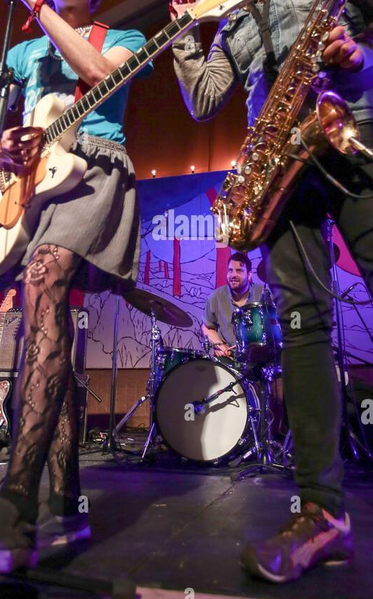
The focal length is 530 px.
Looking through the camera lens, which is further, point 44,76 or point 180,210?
point 180,210

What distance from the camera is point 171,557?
1.88 metres

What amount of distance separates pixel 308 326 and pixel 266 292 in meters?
3.87

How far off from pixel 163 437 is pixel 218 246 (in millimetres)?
2946

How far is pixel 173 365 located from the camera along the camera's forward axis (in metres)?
5.43

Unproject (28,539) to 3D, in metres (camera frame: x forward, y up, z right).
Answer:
(1.62, -0.70, -0.46)

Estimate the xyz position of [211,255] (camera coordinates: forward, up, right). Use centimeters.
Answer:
(746, 63, 35)

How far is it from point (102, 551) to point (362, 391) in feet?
13.6

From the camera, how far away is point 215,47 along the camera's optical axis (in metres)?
2.44

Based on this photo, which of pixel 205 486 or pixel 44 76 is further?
pixel 205 486

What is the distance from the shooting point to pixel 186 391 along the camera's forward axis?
5.38 metres

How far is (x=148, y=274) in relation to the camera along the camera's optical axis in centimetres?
767

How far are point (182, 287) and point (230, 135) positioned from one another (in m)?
2.36

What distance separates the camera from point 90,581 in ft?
4.91

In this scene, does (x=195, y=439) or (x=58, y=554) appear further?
(x=195, y=439)

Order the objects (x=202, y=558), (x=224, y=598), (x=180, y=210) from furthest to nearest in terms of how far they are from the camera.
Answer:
(x=180, y=210) → (x=202, y=558) → (x=224, y=598)

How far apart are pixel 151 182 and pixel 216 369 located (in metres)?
3.68

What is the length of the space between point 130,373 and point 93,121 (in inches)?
232

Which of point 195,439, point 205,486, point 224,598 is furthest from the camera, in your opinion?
point 195,439

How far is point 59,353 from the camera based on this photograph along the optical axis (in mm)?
1905

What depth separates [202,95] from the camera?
7.54 feet

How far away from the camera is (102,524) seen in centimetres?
239

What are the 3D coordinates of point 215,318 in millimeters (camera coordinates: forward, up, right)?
(6397, -222, 348)
